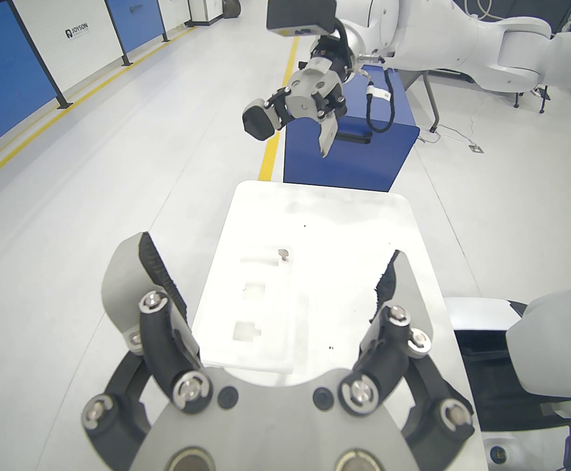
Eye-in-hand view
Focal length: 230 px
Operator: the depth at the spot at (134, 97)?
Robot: roughly 2.55 meters
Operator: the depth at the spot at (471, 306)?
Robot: roughly 0.82 meters
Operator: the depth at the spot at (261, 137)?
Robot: roughly 0.35 meters
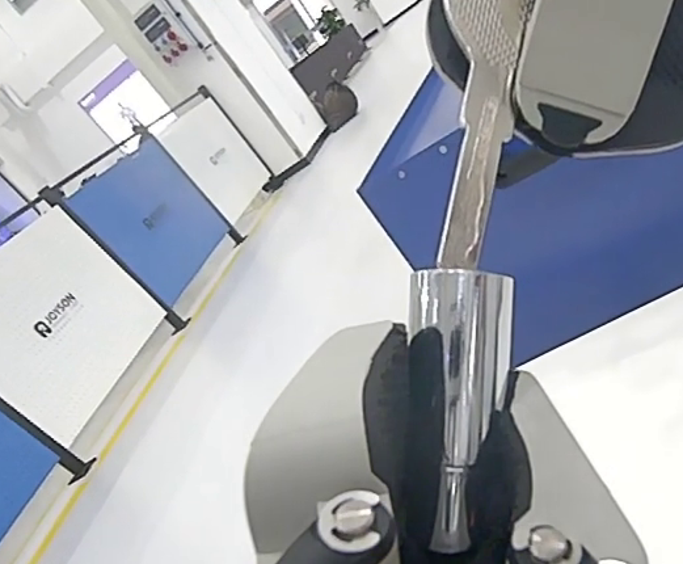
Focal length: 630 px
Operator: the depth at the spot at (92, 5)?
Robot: roughly 5.61 meters
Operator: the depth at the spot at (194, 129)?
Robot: roughly 6.02 meters
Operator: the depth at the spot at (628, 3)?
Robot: roughly 0.10 meters
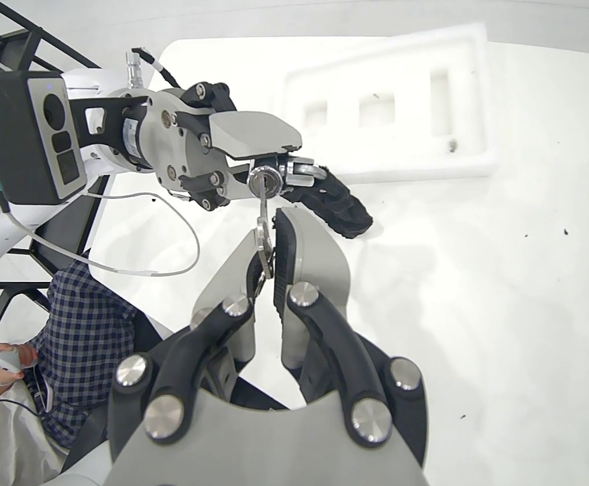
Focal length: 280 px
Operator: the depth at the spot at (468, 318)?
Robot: roughly 0.35 meters
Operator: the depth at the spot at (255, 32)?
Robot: roughly 1.19 meters
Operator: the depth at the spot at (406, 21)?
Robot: roughly 0.97 meters
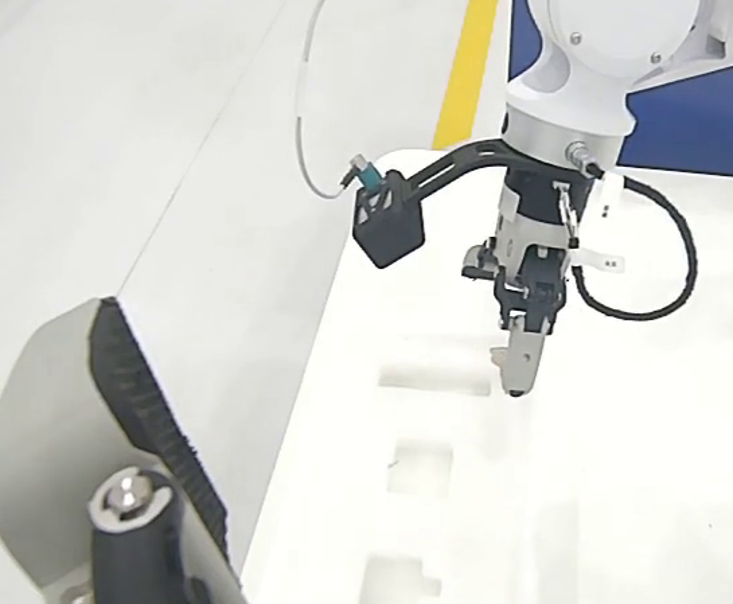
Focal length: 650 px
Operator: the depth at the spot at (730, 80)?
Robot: roughly 0.68 meters
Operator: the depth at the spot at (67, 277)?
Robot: roughly 1.57 meters
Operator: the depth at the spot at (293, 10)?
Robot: roughly 2.23 meters
